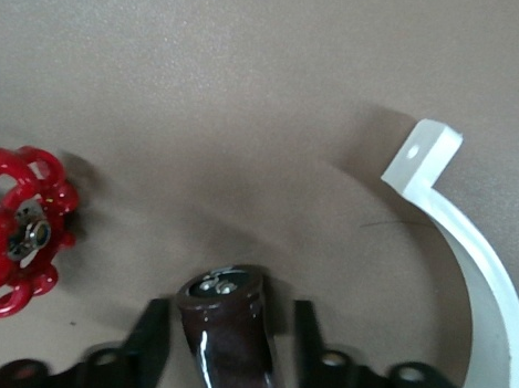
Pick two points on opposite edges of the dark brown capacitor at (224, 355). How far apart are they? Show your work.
Actual size ~ 2.8 cm
Edge pixels: (195, 360), (272, 348)
Size in pixels = sqrt((272 - 195)**2 + (360 - 348)**2) = 78 px
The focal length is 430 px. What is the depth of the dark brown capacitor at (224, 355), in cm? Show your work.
Depth = focal length * actual size / size in pixels = 430 * 2.8 / 78 = 15.4 cm
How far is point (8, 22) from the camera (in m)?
0.145
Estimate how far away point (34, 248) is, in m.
0.128
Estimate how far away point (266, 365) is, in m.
0.151
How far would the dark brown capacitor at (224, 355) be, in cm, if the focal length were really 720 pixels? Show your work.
Depth = focal length * actual size / size in pixels = 720 * 2.8 / 78 = 25.8 cm
